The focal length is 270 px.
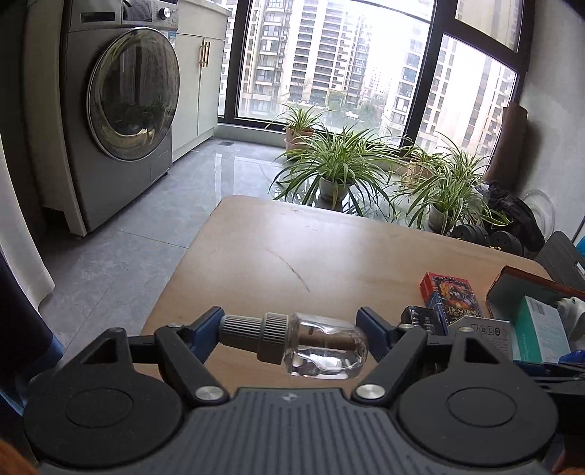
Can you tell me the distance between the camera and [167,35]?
72.1cm

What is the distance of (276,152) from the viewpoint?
157.2 centimetres

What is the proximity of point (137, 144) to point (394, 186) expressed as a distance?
1.10 metres

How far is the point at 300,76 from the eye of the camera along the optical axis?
1461 mm

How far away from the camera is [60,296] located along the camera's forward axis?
556mm

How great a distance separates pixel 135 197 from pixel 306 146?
83.4cm

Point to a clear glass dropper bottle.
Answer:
[325,348]

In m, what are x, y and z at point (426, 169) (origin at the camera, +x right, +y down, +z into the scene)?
(0.642, -0.384, 1.151)

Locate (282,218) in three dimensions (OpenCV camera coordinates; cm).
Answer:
(-1.1, -4.0, 34.5)

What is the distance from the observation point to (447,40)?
43.60 inches

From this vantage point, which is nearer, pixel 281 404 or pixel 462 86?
pixel 281 404

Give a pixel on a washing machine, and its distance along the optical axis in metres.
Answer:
(124, 109), 0.693 metres

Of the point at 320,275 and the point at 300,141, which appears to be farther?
the point at 300,141

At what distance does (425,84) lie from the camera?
131.6 centimetres

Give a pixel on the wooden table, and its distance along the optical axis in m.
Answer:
(292,255), 0.290 m

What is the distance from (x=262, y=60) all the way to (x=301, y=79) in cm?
28.5

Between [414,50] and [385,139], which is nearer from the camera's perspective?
[414,50]

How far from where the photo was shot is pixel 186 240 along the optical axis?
828 millimetres

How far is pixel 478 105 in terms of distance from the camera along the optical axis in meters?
1.31

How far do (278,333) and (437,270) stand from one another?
26.7 cm
